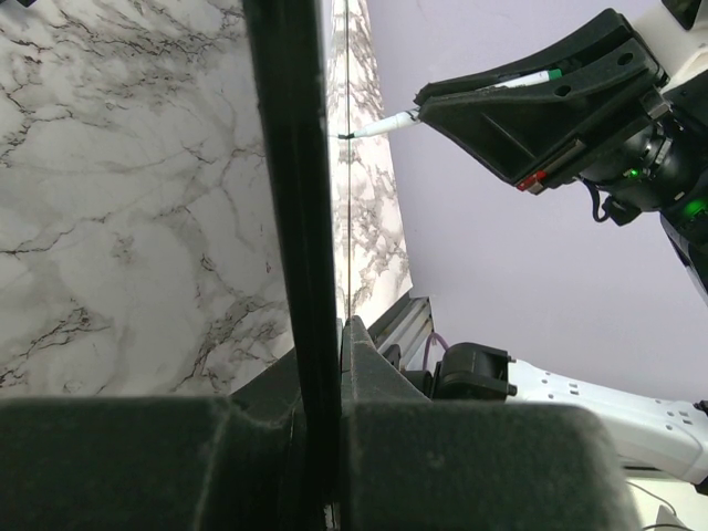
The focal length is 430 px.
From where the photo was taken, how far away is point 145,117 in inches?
9.49

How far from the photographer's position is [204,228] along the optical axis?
27.6 cm

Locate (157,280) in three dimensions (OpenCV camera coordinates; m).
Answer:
(-0.109, 0.005, 0.237)

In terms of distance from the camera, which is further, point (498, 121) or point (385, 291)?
point (385, 291)

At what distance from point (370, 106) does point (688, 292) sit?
557mm

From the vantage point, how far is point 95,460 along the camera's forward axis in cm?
3.1

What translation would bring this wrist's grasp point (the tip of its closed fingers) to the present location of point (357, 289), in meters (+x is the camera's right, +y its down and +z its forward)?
(0.007, 0.003, 0.356)

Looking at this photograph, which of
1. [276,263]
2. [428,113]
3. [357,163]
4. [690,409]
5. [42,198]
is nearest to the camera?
[42,198]

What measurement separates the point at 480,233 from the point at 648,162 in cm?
43.9

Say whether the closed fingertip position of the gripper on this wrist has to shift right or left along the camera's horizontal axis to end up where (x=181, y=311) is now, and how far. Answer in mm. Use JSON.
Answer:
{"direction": "left", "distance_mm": 95}

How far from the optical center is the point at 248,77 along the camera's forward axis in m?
0.342

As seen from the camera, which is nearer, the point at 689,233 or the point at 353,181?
the point at 689,233

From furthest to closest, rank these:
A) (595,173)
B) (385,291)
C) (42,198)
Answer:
(385,291) > (595,173) > (42,198)

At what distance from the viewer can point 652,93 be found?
0.236 m

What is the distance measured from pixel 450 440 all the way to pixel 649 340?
803 mm

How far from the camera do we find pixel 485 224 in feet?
2.349

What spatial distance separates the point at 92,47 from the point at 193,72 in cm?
7.4

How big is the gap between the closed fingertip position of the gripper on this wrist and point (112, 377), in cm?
12.8

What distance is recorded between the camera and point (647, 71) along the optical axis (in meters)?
0.227

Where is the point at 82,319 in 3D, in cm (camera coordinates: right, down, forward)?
(-12.4, 2.2, 19.5)

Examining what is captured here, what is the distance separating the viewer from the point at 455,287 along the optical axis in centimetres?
75.9

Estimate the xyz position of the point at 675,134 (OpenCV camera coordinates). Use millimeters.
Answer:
(213, -91, 286)

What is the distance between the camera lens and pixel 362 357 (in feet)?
0.340

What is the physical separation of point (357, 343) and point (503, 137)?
20.8cm

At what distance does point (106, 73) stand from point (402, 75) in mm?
573

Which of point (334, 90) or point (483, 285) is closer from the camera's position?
point (334, 90)

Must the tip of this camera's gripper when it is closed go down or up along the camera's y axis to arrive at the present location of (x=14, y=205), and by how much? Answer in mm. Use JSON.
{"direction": "up", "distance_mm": 45}
